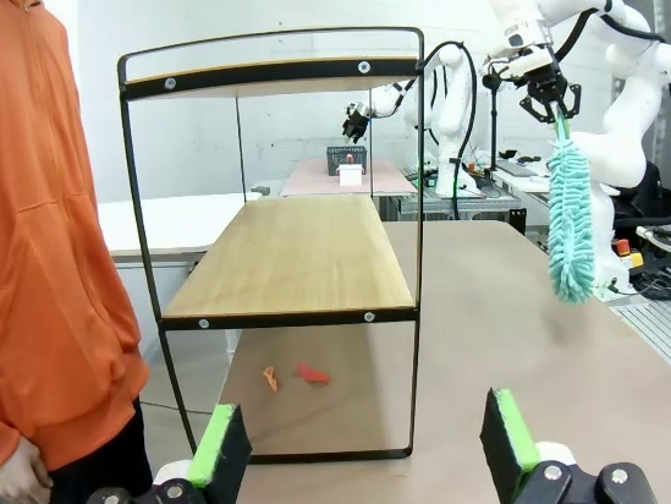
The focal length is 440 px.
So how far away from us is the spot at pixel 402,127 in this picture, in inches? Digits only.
113.6
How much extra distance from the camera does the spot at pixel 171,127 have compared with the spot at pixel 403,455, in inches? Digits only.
96.5
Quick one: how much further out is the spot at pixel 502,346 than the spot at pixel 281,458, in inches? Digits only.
6.7
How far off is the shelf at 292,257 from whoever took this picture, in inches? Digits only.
17.1
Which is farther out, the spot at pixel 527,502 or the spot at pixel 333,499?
spot at pixel 333,499
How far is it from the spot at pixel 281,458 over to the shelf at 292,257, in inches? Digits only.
7.7
